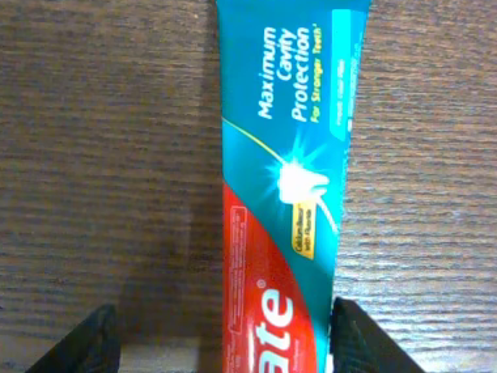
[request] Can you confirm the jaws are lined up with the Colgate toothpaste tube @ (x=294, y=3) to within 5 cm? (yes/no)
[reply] No
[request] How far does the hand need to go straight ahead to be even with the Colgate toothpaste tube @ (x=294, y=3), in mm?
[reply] 24 mm or so.
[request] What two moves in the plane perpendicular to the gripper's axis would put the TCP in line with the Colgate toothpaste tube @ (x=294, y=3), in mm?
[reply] It's 18 mm to the right and 66 mm up in the gripper's frame.
